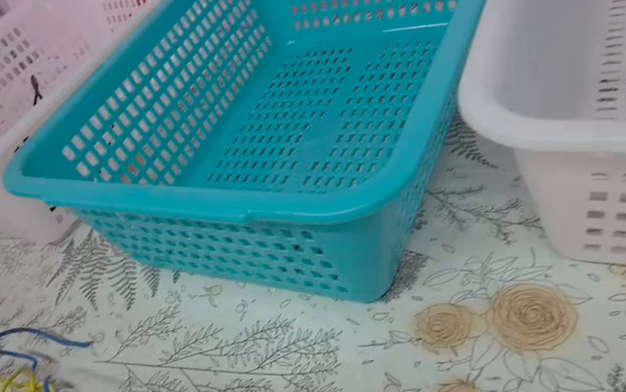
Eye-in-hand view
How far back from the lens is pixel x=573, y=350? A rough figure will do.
25 centimeters
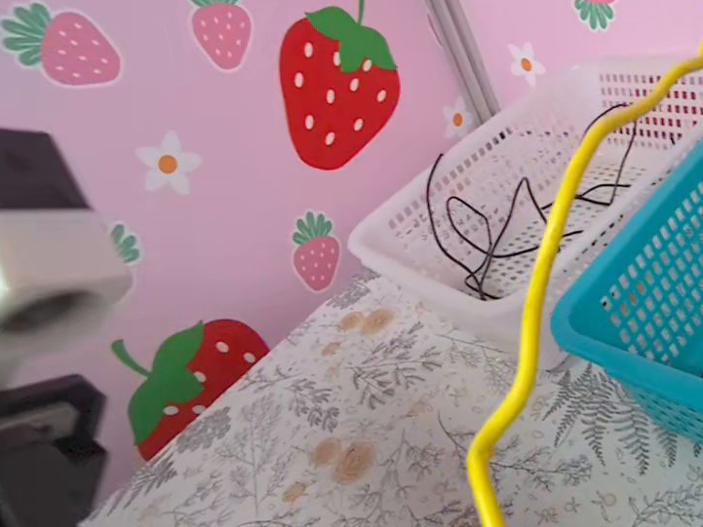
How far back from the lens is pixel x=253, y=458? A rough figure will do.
65 centimeters
